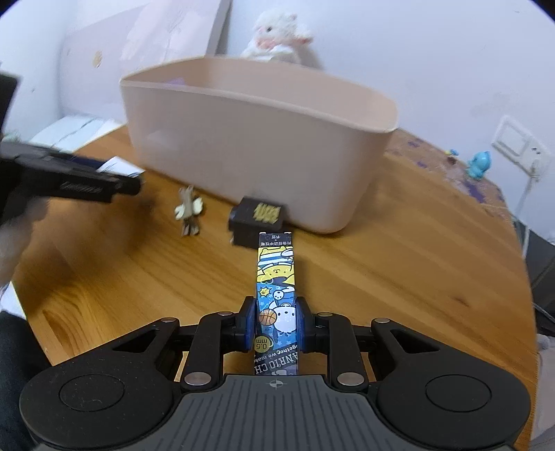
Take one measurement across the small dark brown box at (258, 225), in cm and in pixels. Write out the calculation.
Physical size ≈ 4.2 cm
Endpoints: (254, 249), (263, 199)
Apparent size = √((263 - 254)² + (249 - 199)²) = 51 px
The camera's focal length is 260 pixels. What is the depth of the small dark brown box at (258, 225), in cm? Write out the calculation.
Distance = focal length × physical size / apparent size = 260 × 4.2 / 51 = 21.4 cm
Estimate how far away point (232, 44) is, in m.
0.595
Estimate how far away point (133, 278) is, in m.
0.183
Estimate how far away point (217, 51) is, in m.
0.629
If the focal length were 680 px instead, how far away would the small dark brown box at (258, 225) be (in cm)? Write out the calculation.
Distance = focal length × physical size / apparent size = 680 × 4.2 / 51 = 56.0 cm
